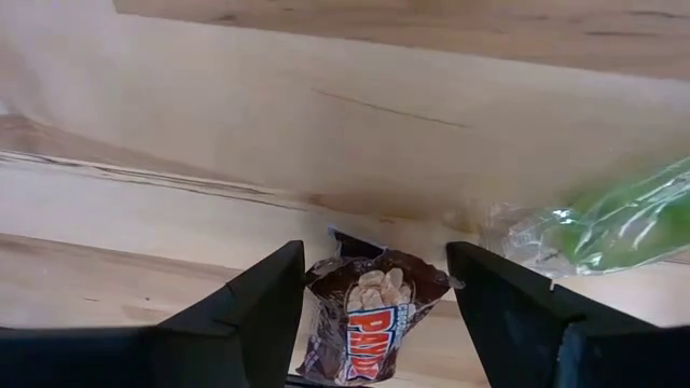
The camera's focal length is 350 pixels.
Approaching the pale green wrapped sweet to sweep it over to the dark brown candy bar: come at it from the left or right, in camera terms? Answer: right
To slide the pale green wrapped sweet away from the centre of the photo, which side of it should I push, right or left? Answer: left
